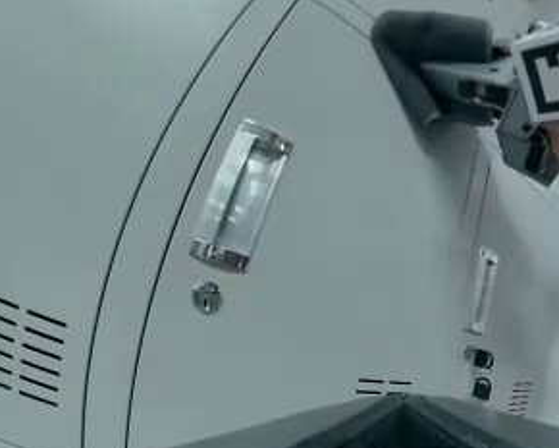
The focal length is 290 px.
In this image, the depth of the spot at (438, 43) is roughly 22.7cm.
In this image, the depth of the spot at (301, 350) is roughly 22.2cm.
In this image, the depth of the spot at (324, 134) is roughly 24.6cm.
In this image, the depth of the spot at (502, 207) is roughly 30.8cm.
